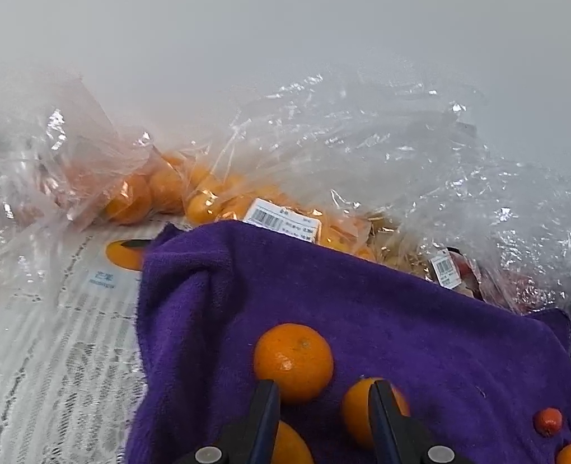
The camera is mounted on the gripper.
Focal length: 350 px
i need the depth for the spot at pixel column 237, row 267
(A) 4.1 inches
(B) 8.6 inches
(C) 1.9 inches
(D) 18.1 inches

(B)

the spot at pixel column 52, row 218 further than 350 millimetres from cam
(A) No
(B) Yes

(A)

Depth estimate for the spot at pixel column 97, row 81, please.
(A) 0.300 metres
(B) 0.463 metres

(A)

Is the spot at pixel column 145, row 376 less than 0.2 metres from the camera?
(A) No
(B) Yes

(B)

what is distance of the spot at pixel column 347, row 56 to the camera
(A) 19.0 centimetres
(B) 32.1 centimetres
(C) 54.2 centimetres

(B)

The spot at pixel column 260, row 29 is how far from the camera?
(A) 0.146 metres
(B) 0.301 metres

(B)

